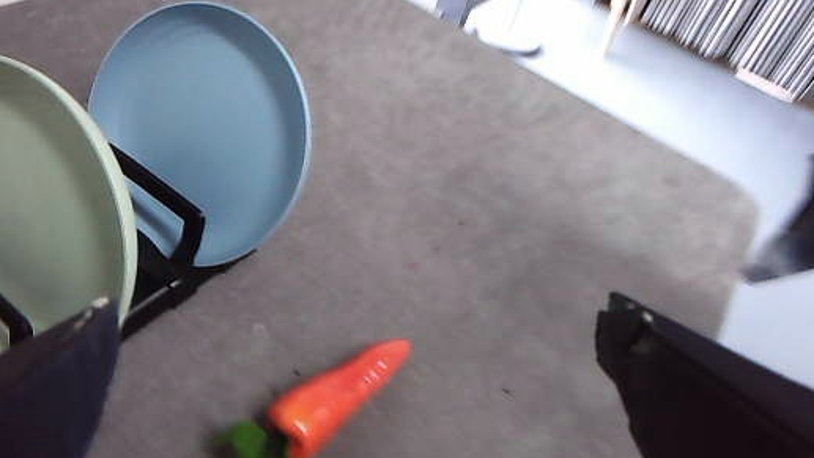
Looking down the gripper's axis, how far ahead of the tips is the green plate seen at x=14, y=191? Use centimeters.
It's 32.4 cm.
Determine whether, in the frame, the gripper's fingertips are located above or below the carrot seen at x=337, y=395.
The gripper's fingertips appear above the carrot seen at x=337, y=395 in the frame.
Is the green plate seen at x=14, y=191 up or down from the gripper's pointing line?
For pointing at the green plate seen at x=14, y=191, the required vertical shift in the tool frame is down.
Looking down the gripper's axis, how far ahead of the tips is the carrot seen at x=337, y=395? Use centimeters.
It's 28.9 cm.
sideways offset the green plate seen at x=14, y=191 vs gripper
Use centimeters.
For the green plate seen at x=14, y=191: 22.8 cm left.
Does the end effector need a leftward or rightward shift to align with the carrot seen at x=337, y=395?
Left, that's it.
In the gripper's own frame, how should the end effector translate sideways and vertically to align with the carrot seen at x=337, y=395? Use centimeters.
In the end effector's frame, pointing the fingers straight at the carrot seen at x=337, y=395 calls for a shift of 1.7 cm left and 23.9 cm down.
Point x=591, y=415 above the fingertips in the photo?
No.
